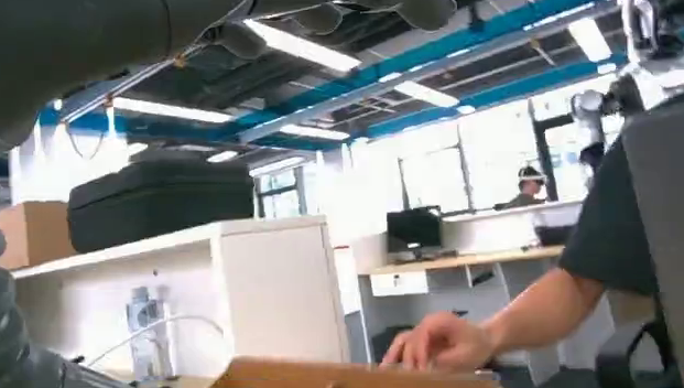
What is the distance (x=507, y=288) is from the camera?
282.7cm

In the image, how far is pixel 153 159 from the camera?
659 millimetres

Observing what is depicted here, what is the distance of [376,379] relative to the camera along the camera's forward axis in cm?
24.6

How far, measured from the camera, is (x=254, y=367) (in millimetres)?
298

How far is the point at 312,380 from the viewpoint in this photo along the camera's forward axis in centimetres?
27.1
